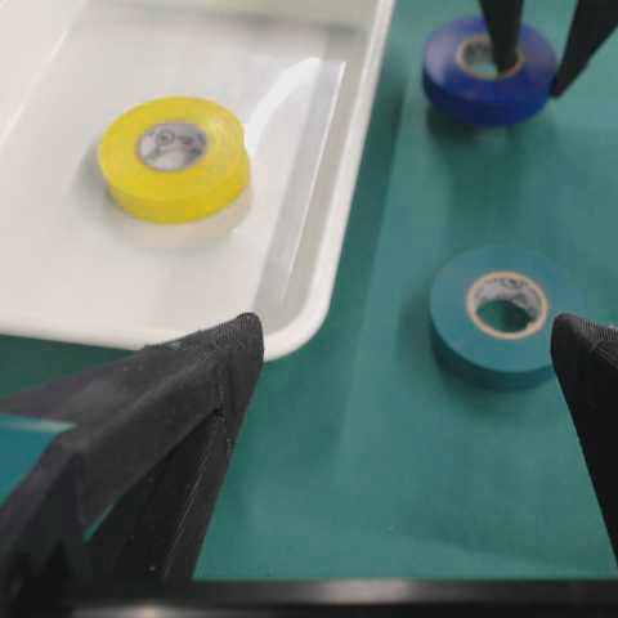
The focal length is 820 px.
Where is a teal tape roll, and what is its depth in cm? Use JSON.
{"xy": [496, 357], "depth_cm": 36.1}
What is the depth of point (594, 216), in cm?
43.5
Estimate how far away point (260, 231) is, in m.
0.42
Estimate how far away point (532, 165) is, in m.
0.46
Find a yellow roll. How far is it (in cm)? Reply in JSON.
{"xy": [173, 160], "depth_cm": 42.6}
